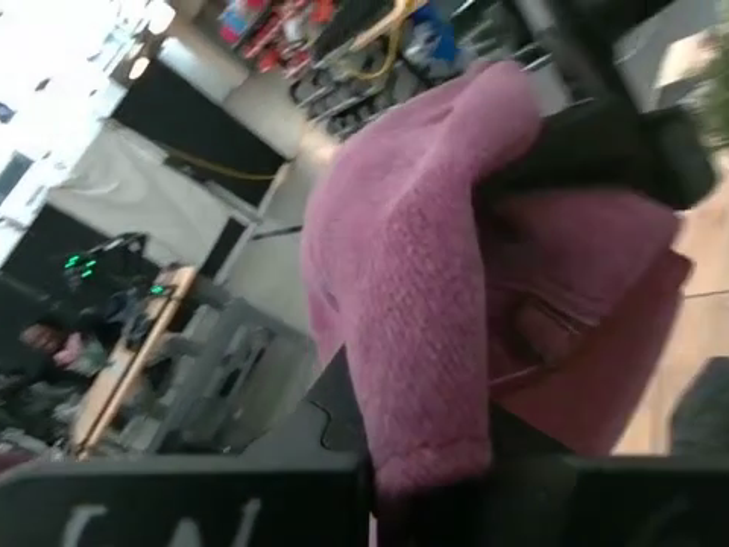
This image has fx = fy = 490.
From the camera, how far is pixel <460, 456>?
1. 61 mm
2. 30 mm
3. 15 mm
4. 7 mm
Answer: 1. 61 mm
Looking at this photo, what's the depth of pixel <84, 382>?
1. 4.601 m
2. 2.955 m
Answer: 2. 2.955 m
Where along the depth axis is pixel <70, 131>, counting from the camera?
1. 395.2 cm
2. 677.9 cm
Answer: 1. 395.2 cm
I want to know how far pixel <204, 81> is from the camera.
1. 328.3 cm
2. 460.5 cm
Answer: 2. 460.5 cm
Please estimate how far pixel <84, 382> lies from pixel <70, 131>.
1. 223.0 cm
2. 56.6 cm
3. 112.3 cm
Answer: 1. 223.0 cm
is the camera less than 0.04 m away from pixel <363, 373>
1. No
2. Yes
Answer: 1. No
